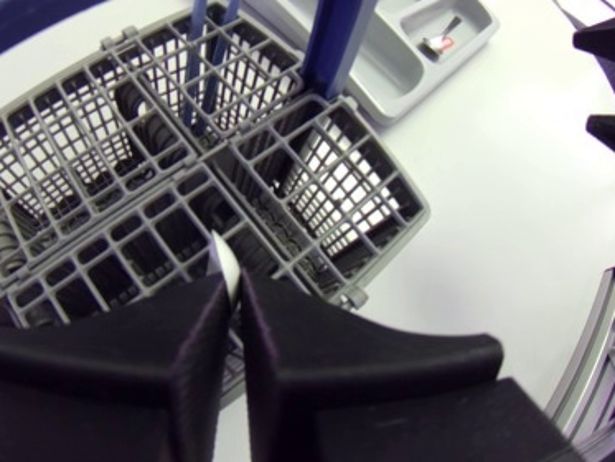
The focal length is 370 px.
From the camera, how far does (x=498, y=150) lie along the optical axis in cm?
34.5

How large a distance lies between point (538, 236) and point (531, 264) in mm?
33

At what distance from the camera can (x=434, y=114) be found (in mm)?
333

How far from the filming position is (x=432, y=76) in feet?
0.997

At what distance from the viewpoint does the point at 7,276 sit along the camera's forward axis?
0.101m

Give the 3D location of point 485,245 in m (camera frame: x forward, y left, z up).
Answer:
(0.306, -0.158, -0.017)

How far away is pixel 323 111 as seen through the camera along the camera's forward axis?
148 millimetres

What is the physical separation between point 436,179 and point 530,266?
0.132 metres

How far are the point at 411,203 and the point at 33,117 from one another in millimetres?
164

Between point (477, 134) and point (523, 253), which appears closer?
point (523, 253)

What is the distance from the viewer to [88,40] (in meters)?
0.261

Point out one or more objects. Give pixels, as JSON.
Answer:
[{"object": "utensil", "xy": [221, 261]}, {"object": "grey cutlery basket", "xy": [140, 159]}]

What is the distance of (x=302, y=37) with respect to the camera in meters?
0.275

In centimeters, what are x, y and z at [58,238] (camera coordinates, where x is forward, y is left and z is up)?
(10.7, 8.4, -0.5)

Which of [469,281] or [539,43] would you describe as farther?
[539,43]

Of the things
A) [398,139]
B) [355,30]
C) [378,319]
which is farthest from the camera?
[398,139]

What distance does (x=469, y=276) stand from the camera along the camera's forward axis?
29.2cm

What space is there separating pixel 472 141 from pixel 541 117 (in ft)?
0.501
